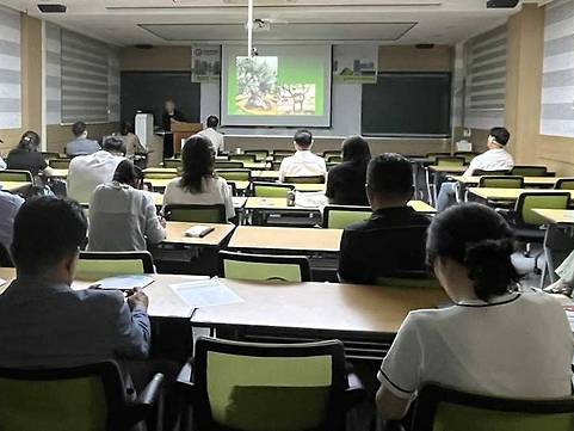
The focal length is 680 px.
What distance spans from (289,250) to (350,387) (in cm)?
166

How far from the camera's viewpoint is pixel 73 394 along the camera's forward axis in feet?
6.05

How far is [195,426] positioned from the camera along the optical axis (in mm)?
2250

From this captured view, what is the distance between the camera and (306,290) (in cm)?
273

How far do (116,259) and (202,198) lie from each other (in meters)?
1.84

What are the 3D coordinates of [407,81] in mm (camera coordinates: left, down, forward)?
(-2547, -2824, 14229)

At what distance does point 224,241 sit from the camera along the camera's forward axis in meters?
3.95

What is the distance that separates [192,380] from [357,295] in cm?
85

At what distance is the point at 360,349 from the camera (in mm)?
2688

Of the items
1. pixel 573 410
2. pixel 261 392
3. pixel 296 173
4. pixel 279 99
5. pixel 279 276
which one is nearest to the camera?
pixel 573 410

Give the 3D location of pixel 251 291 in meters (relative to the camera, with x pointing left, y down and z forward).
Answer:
(0.14, 0.30, 2.68)

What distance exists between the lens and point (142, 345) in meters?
2.08

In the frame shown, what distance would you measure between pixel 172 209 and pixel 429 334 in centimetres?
327

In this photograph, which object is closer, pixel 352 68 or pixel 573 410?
pixel 573 410

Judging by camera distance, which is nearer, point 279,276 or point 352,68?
point 279,276

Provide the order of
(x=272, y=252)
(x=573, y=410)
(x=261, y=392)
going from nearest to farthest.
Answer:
(x=573, y=410) → (x=261, y=392) → (x=272, y=252)

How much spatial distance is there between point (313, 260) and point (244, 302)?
152cm

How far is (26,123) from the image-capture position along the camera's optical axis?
11073 millimetres

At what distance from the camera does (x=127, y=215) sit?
12.6 ft

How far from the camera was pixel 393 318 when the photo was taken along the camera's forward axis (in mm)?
2353

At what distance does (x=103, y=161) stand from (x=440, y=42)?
30.5ft

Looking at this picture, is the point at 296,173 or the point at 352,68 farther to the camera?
the point at 352,68

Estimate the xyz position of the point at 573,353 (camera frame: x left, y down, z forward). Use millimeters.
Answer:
(-751, 363, 1754)
